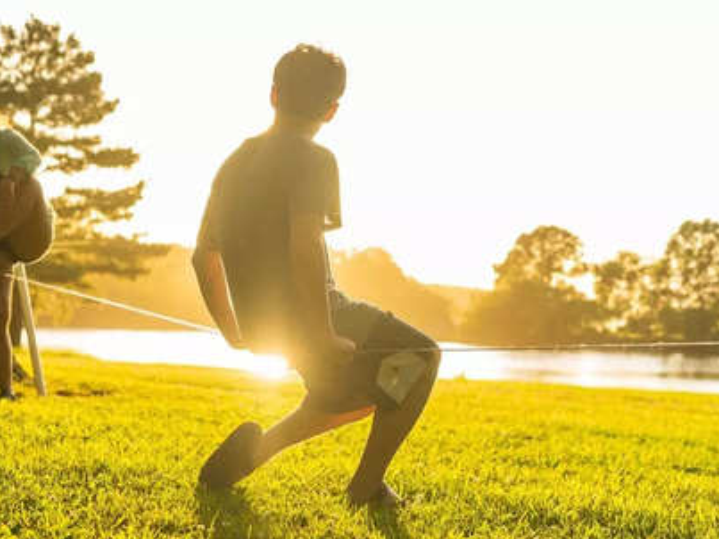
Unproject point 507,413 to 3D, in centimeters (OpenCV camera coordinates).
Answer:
(151, 147, 848)

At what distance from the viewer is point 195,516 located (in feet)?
9.30

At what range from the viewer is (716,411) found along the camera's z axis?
45.8 feet

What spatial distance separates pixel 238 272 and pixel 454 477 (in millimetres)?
1515

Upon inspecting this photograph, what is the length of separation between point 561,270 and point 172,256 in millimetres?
54317

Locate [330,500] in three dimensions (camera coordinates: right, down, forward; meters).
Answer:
(-0.11, 0.90, 3.18)

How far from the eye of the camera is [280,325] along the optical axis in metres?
2.99

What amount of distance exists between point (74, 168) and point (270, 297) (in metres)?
28.7

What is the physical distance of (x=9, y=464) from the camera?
3.40m

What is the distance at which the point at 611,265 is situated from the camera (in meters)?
77.6

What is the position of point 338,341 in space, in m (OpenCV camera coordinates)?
(-0.08, 0.26, 2.88)

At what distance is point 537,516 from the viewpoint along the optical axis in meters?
3.19

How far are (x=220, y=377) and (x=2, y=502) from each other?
34.4 ft

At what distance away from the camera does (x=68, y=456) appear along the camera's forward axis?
366cm

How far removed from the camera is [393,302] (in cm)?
6949

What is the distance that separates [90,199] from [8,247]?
1046 inches

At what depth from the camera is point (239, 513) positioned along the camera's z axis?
9.70ft

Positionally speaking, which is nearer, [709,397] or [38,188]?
[38,188]

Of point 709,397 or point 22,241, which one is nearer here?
point 22,241

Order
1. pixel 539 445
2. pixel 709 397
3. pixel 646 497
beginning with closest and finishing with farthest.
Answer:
pixel 646 497
pixel 539 445
pixel 709 397

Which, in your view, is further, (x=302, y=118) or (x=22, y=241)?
(x=22, y=241)

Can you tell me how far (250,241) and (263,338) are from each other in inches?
14.5

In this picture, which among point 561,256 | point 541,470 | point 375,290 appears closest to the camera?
point 541,470
